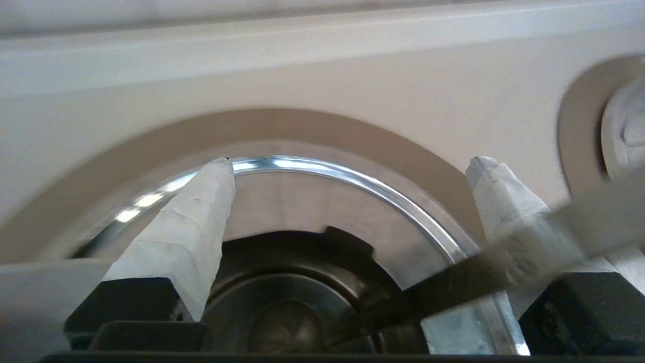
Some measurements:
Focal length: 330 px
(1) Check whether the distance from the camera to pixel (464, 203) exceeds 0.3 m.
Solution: nope
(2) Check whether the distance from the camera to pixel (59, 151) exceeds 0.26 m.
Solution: nope
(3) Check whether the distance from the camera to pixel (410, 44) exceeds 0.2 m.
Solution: yep
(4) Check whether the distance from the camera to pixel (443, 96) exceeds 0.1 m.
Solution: yep
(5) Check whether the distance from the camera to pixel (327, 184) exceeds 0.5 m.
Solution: nope
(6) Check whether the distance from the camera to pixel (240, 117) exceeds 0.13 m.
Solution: yep
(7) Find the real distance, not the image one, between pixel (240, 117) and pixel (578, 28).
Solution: The Euclidean distance from pixel (240, 117) to pixel (578, 28) measures 0.339 m.
